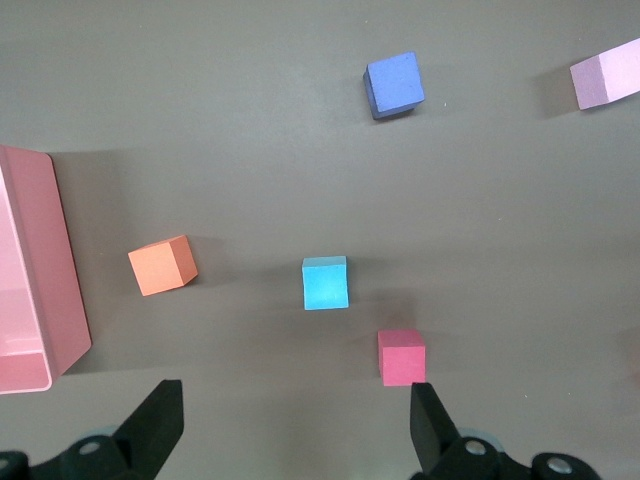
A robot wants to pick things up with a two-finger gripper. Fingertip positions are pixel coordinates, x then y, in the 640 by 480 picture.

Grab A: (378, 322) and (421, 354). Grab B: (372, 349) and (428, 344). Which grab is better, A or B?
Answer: B

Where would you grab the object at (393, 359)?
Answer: [[373, 358], [427, 355]]

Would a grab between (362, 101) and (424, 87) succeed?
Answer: Yes

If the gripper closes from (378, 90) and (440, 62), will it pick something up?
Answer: No

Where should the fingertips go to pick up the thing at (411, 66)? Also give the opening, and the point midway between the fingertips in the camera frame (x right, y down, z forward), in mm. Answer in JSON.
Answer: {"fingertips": [[359, 95], [423, 73]], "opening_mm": 85, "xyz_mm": [86, -204, 491]}

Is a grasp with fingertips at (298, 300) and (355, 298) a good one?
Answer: Yes

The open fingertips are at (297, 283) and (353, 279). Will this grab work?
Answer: Yes

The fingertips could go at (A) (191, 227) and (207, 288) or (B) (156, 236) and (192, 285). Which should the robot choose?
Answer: B

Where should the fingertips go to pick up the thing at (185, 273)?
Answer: [[141, 243], [194, 280]]

